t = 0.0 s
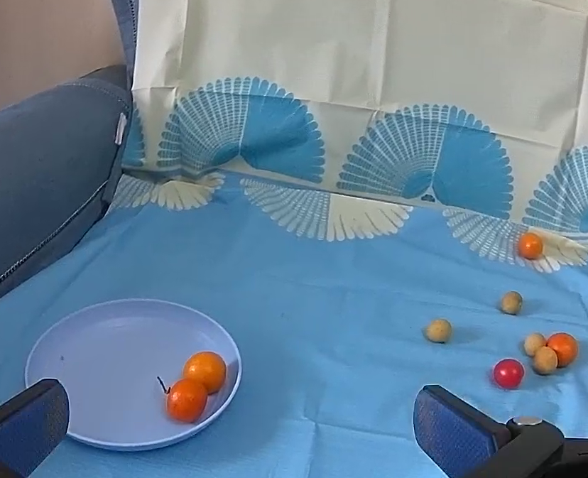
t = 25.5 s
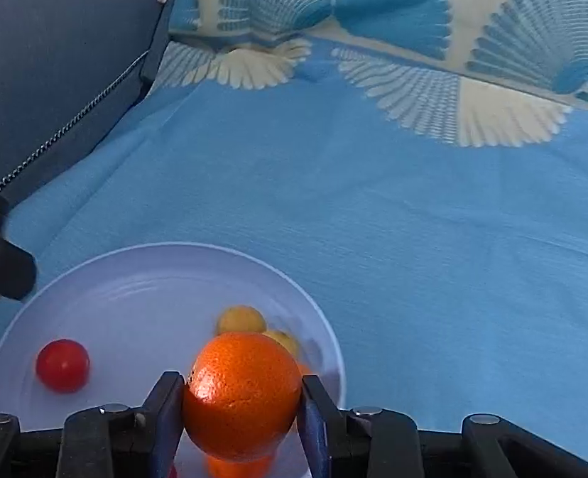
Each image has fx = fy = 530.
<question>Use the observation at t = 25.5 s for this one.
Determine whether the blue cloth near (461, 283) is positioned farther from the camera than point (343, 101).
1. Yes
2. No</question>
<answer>2. No</answer>
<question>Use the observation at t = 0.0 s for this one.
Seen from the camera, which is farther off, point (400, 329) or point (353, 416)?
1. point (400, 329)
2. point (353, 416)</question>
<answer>1. point (400, 329)</answer>
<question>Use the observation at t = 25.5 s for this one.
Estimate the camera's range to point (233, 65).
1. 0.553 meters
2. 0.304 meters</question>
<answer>1. 0.553 meters</answer>
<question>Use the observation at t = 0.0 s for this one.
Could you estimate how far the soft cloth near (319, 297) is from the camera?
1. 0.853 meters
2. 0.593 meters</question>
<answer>2. 0.593 meters</answer>
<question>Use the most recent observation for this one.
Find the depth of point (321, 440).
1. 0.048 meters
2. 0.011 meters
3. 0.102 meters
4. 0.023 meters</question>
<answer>3. 0.102 meters</answer>
